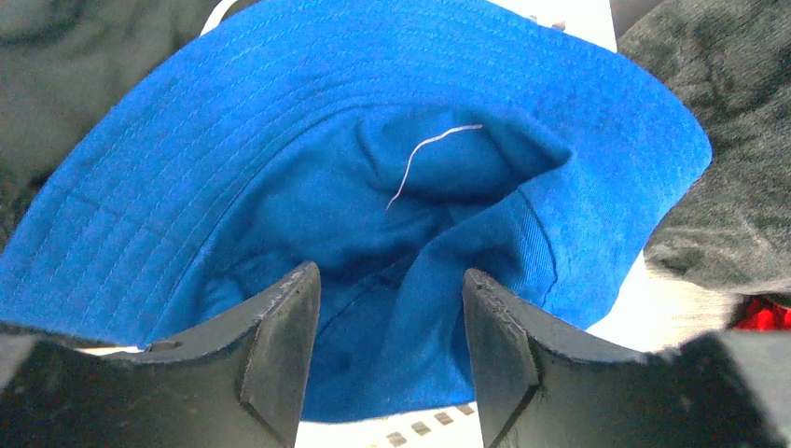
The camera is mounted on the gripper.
Query: From the tips of the fingers, how far is it to the blue hat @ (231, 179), in cm? No need to be exact. Use a full sentence.
Result: Distance from the claw tips to the blue hat is estimated at 7 cm.
